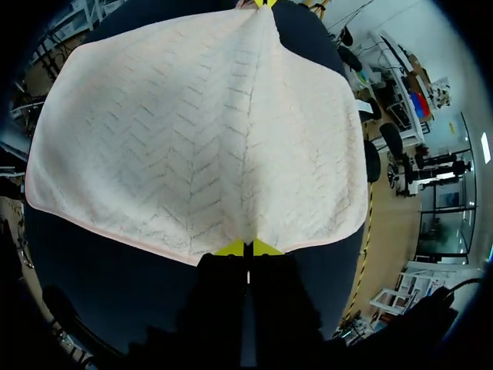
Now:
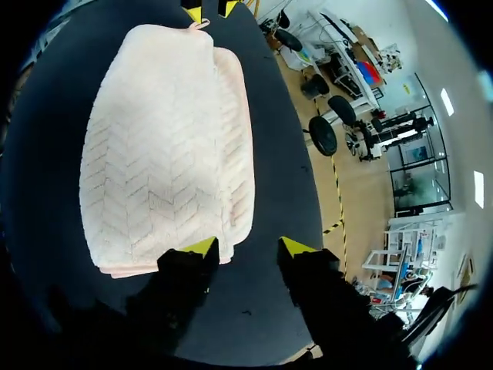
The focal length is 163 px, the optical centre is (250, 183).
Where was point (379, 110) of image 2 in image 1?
[423, 146]
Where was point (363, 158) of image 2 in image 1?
[400, 193]
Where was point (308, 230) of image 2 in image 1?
[351, 244]
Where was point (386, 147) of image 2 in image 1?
[423, 186]
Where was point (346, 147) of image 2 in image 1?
[386, 178]
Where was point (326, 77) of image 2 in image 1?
[379, 102]
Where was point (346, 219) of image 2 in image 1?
[369, 251]
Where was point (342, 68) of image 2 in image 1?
[395, 96]
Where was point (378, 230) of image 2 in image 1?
[395, 270]
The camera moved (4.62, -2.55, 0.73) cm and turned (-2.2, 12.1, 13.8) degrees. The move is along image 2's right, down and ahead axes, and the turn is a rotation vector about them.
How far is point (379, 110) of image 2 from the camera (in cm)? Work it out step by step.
Same point in image 1: (423, 146)
Lens distortion: too large to triangulate
Depth by eye ~ 286.9 cm
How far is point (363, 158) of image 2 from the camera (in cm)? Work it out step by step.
Same point in image 1: (400, 193)
Lens distortion: too large to triangulate
Depth by eye ~ 202.7 cm
